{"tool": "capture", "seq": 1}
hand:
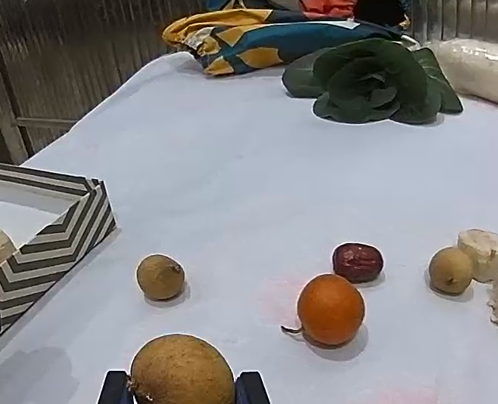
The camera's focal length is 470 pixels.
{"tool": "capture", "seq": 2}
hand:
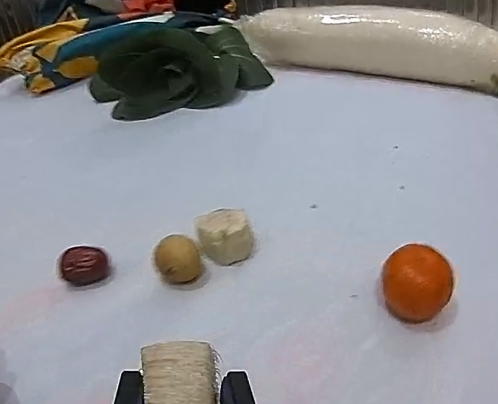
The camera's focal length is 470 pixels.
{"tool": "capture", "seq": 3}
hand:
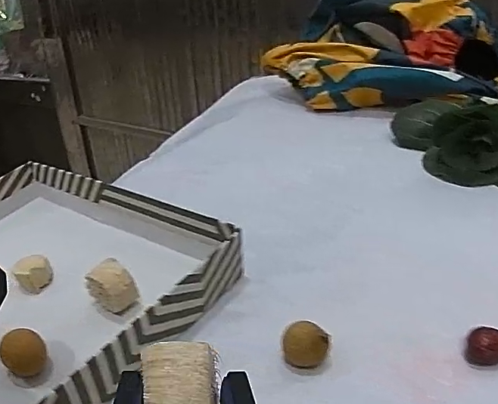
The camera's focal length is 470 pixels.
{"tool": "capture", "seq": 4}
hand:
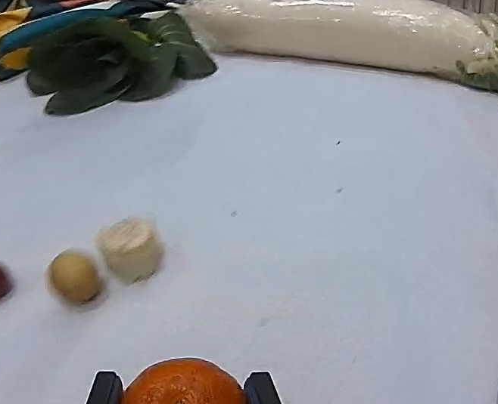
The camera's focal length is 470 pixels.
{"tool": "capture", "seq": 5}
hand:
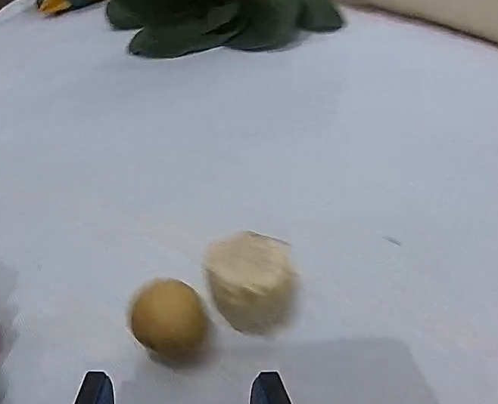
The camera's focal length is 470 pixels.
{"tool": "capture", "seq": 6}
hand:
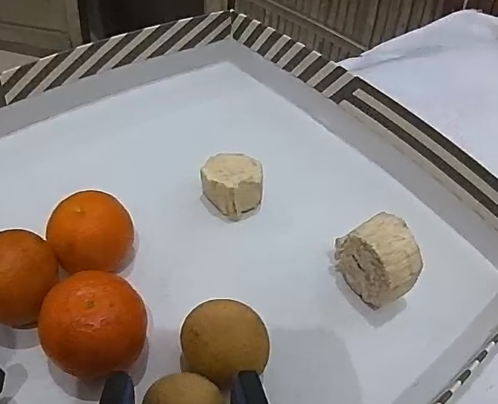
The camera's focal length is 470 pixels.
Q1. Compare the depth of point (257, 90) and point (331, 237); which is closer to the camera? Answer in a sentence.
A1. From the camera's viewpoint, the closer of point (257, 90) and point (331, 237) is point (331, 237).

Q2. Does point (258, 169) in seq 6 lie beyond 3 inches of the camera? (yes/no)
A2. Yes.

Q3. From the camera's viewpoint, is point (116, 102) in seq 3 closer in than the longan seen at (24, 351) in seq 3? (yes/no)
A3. No.

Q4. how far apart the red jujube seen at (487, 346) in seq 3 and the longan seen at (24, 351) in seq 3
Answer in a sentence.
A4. The 3D distance between the red jujube seen at (487, 346) in seq 3 and the longan seen at (24, 351) in seq 3 comes to 9.9 inches.

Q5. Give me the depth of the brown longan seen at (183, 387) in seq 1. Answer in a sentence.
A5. Measured from the camera, the brown longan seen at (183, 387) in seq 1 is 4.0 inches away.

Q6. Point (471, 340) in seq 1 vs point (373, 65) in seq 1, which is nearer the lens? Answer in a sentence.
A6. For point (471, 340) in seq 1 versus point (373, 65) in seq 1, closer to the camera is point (471, 340) in seq 1.

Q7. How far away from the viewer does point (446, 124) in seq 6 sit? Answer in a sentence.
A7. From where the picture was taken, point (446, 124) in seq 6 is about 11.0 inches away.

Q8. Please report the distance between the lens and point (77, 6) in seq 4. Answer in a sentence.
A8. Along the camera's viewing axis, point (77, 6) in seq 4 is 18.9 inches out.

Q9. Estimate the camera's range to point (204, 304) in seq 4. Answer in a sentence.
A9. From where the picture was taken, point (204, 304) in seq 4 is about 7.9 inches away.

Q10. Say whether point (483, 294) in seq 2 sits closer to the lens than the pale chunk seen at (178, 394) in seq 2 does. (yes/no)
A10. No.

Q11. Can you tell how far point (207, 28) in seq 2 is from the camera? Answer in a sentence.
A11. Judging by eye, point (207, 28) in seq 2 is 20.6 inches from the camera.

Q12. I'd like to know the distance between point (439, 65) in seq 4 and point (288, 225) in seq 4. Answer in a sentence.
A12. The distance of point (439, 65) in seq 4 from point (288, 225) in seq 4 is about 9.3 inches.

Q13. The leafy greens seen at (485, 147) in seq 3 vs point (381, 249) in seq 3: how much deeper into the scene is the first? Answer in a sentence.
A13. Taking point (381, 249) in seq 3 as the reference, the leafy greens seen at (485, 147) in seq 3 is farther away by 3.7 inches.

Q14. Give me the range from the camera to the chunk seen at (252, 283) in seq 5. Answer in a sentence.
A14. The distance between the lens and the chunk seen at (252, 283) in seq 5 is 5.6 inches.

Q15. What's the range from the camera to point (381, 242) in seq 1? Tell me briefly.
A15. The camera depth at point (381, 242) in seq 1 is 10.8 inches.

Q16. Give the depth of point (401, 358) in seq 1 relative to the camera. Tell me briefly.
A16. The camera depth at point (401, 358) in seq 1 is 8.0 inches.

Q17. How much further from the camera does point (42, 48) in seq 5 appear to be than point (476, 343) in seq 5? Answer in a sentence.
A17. Along the optical axis, point (42, 48) in seq 5 is offset behind point (476, 343) in seq 5 by 8.5 inches.

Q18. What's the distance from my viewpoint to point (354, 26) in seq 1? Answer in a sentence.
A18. Looking through the camera, point (354, 26) in seq 1 is about 20.7 inches away.

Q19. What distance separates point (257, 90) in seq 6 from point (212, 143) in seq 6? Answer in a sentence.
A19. distance from point (257, 90) in seq 6 to point (212, 143) in seq 6 is roughly 2.4 inches

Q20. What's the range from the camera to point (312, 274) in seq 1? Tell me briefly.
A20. Point (312, 274) in seq 1 is at a depth of 10.1 inches.

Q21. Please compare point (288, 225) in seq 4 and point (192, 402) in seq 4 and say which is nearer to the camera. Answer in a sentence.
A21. Checking point (288, 225) in seq 4 against point (192, 402) in seq 4, the one with less depth is point (192, 402) in seq 4.

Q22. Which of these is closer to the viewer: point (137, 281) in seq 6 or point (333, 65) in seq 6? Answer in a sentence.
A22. Checking point (137, 281) in seq 6 against point (333, 65) in seq 6, the one with less depth is point (137, 281) in seq 6.

